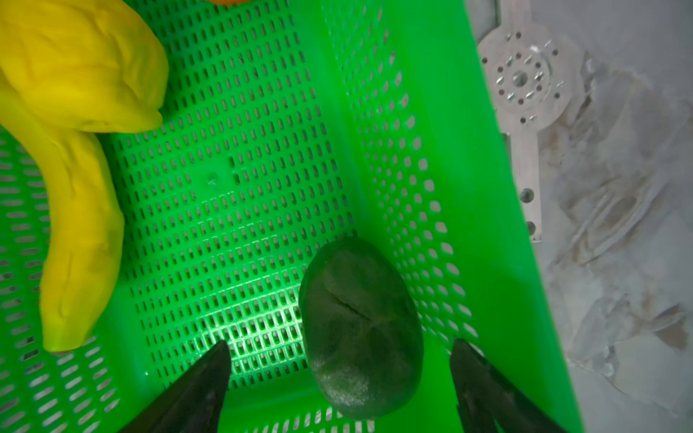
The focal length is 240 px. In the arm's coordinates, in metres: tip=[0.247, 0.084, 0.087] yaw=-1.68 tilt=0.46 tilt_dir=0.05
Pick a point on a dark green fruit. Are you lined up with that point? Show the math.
Dark green fruit: pixel (362, 328)
Where the gripper would land: (345, 337)
Offset right in the image ≈ 0.008 m
Offset up in the image ≈ 0.004 m
Image right, in the arm's axes = (cos(yaw), sin(yaw)) = (cos(-1.68), sin(-1.68)) = (-0.109, -0.994)
Image up, in the arm's axes = (-sin(yaw), cos(yaw)) = (0.994, -0.109)
Move = offset right * image right + offset up * image up = 0.008 * (-0.109, -0.994) + 0.004 * (0.994, -0.109) = (0.003, -0.008) m
New position = tip + move = (0.247, 0.084) + (0.003, -0.008) = (0.250, 0.076) m
Distance to move = sqrt(0.003^2 + (-0.008)^2) = 0.009 m
Lined up (within 0.02 m)? 0.009 < 0.02, so yes
